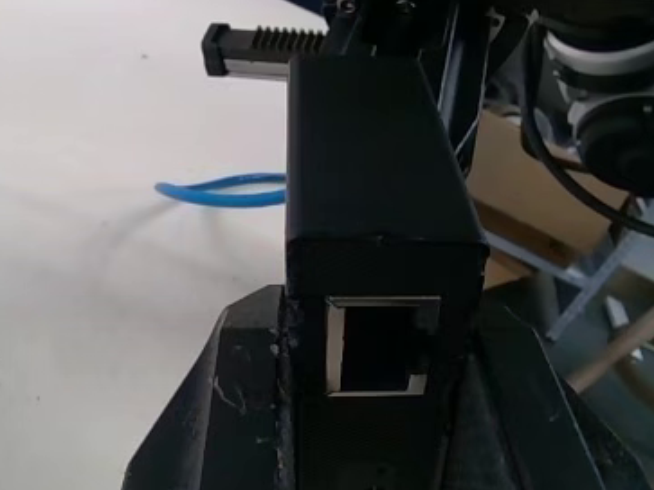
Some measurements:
1. Camera distance of the point at x=364, y=411?
a: 16.4cm
b: 8.1cm
b
2. At what distance from the camera does the box at x=372, y=215 appear?
a: 4.5cm
b: 7.4cm
c: 12.0cm
b
3. how far away is the point at x=503, y=2 from the box at x=372, y=215
a: 18.1cm
b: 5.7cm
c: 10.1cm
d: 3.2cm
c
4. Of the point at x=44, y=337 and the point at x=602, y=123, is the latter farther from the camera?
a: Yes
b: No
a
